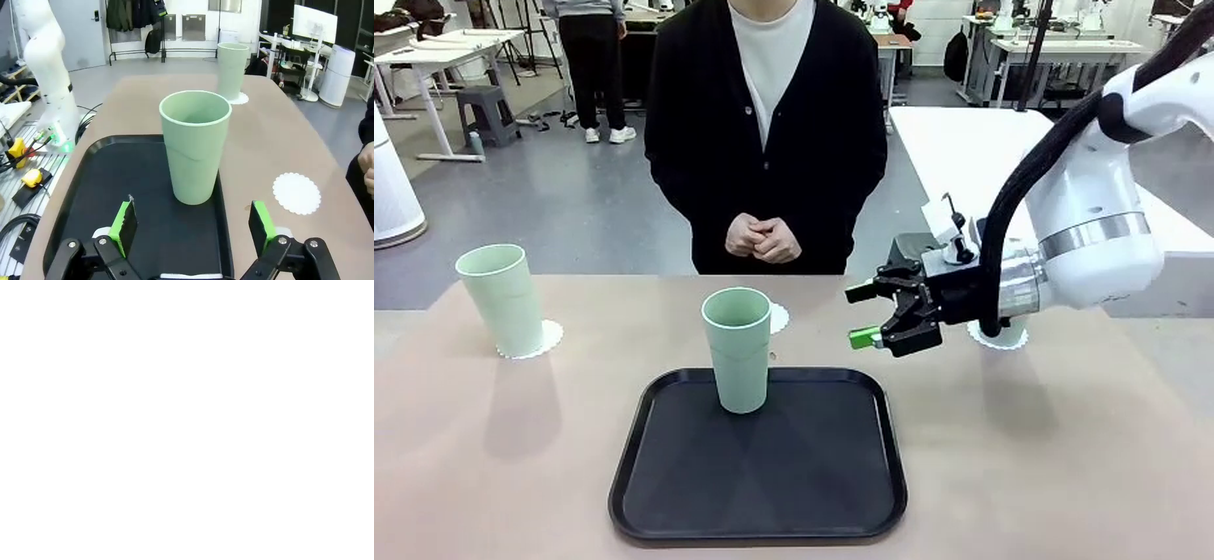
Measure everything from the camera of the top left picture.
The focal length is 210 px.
The actual distance between the tray at <100, 193> and the cup at <196, 146> is close to 0.21 m.
Of the two, the tray at <100, 193> and the cup at <196, 146>, the one nearest the camera is the cup.
Along the camera's viewing axis, the spot at <256, 8> is 3.25 m out.
